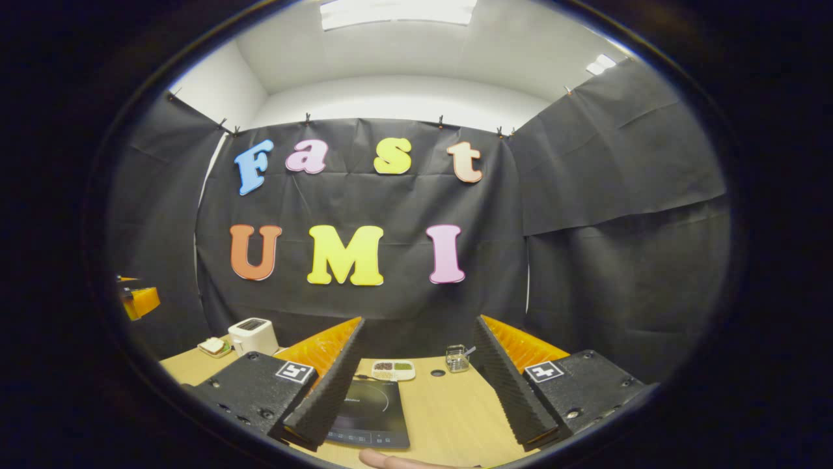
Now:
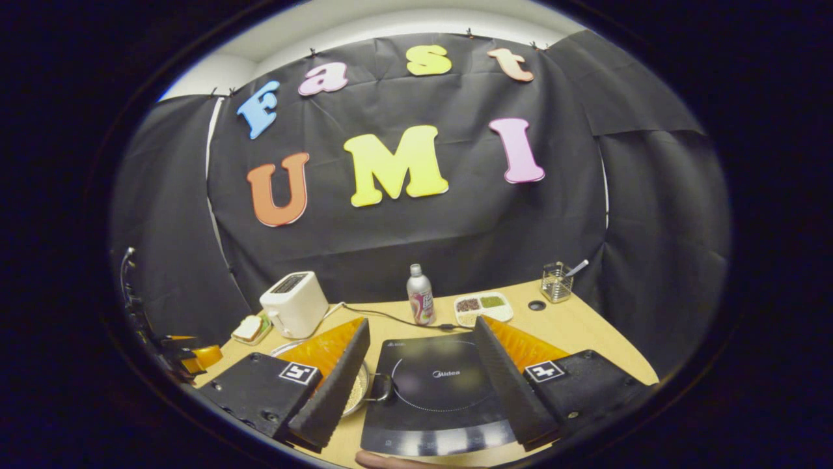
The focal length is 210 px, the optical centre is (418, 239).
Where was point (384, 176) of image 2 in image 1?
[335, 264]
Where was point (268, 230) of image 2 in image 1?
[239, 279]
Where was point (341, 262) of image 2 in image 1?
[293, 319]
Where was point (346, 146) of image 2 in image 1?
[311, 231]
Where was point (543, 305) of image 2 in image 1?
[443, 373]
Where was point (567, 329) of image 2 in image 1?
[454, 396]
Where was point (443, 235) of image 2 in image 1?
[372, 316]
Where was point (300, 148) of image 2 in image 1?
[276, 220]
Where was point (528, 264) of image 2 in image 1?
[440, 344]
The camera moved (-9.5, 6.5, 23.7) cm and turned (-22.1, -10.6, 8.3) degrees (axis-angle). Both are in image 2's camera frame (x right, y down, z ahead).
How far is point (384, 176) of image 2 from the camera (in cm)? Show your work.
In image 1: (335, 264)
Lens distortion: too large to triangulate
Depth ≈ 76.3 cm
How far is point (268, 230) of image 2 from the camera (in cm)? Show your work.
In image 1: (239, 279)
Lens distortion: too large to triangulate
Depth ≈ 74.0 cm
